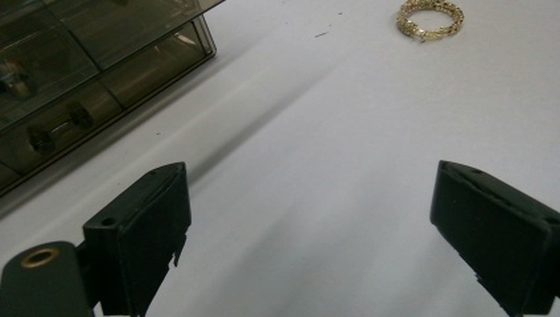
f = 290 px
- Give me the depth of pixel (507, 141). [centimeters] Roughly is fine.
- Around 14 cm.
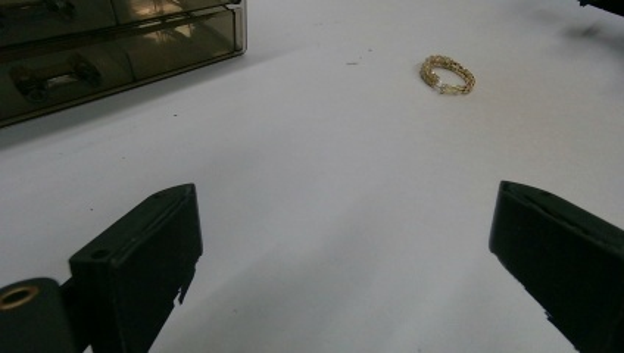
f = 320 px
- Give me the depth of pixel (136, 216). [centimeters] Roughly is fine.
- Around 7 cm.
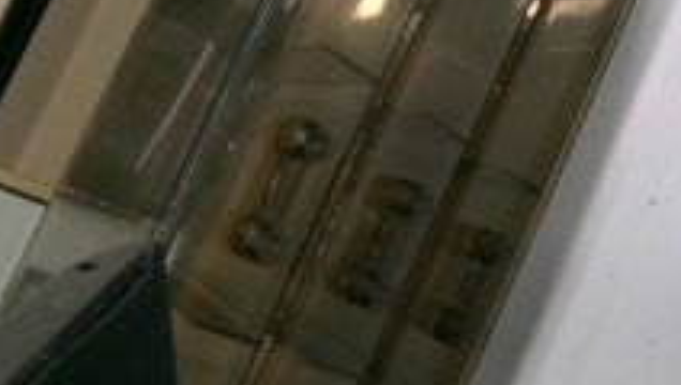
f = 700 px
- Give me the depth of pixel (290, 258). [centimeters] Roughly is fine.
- Around 17 cm.
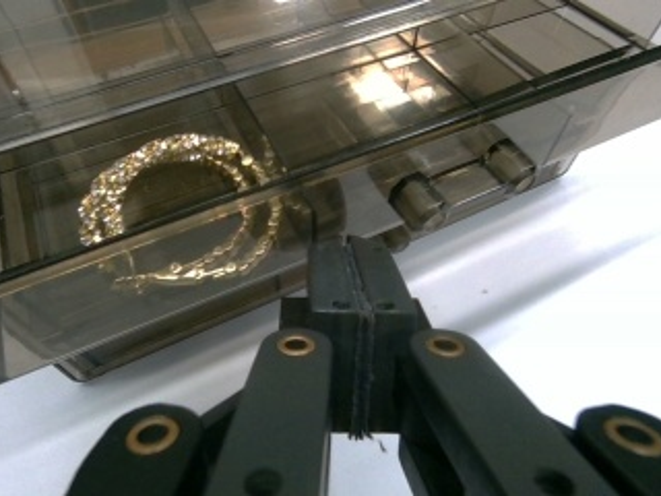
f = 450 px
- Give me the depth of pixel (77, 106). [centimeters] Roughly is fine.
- Around 9 cm.
